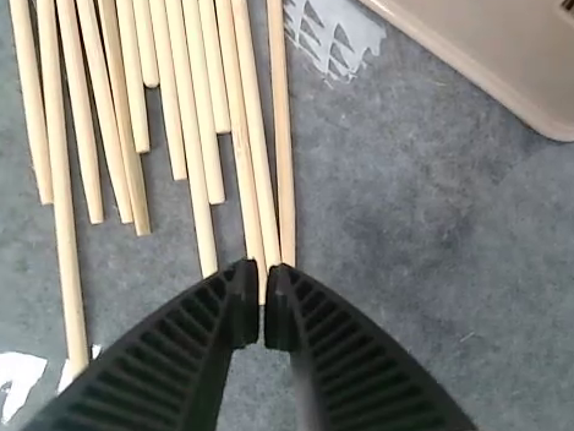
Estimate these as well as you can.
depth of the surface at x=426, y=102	20 centimeters
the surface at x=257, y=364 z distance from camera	19 centimeters
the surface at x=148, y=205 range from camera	19 centimeters
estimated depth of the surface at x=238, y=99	19 centimeters
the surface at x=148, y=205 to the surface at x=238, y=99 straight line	5 centimeters
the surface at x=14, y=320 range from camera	19 centimeters
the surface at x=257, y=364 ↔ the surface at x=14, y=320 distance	8 centimeters
